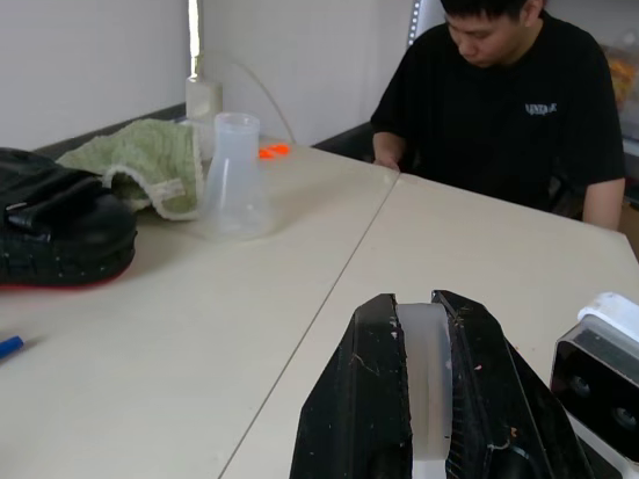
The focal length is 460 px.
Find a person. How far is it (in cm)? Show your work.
Location: (499, 94)
Edges: (401, 61), (618, 120)
Apparent size = √((618 − 401)² + (120 − 61)²) = 225 px
Physical size ≈ 48.4 cm
Depth = focal length × physical size ÷ apparent size = 460 × 48.4 ÷ 225 = 99.0 cm
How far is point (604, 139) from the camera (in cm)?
93.1
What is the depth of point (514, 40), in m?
0.85
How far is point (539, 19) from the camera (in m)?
0.90
